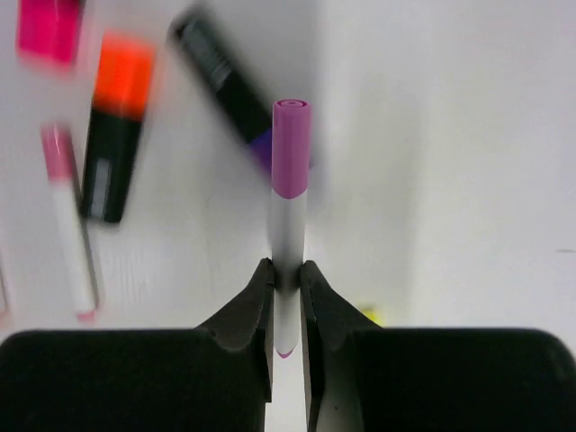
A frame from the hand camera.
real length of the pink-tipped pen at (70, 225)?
Approx. 12.6 centimetres

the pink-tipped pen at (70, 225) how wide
Approx. 1.5 centimetres

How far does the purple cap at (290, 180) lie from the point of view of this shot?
Approx. 12.0 centimetres

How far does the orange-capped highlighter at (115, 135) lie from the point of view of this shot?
Approx. 18.6 centimetres

